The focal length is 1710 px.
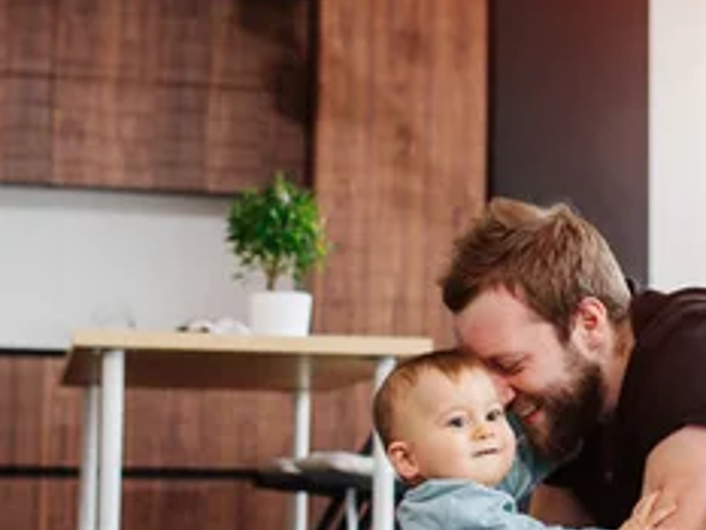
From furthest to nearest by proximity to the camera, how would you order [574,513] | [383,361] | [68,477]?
[68,477] → [383,361] → [574,513]

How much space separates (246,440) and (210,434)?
13 cm

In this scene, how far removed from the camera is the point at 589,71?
22.1ft

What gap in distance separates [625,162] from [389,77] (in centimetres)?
98

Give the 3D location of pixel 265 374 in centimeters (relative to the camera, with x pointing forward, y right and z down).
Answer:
(447, -22, 28)

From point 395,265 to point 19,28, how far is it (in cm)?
168

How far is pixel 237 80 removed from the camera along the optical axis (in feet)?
22.3

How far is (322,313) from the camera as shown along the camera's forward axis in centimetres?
643

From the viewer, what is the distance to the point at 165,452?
6.40m

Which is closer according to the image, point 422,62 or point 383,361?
point 383,361

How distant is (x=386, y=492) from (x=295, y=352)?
1.26 feet

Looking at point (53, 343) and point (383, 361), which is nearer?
point (383, 361)

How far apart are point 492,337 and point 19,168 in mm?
4953

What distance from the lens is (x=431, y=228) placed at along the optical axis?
654cm

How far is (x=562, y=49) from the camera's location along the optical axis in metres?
6.72

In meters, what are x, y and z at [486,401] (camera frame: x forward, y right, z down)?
(1.87, 0.15, 0.15)

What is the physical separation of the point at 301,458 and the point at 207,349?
91 centimetres

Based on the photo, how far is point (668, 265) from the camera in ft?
22.4

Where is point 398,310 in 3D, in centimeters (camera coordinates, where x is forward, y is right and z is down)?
(649, 17, 17)

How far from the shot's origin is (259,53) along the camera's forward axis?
6.83m

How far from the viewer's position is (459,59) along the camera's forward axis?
6.68 m

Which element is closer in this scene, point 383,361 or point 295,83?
point 383,361

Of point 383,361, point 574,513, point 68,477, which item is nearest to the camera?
point 574,513
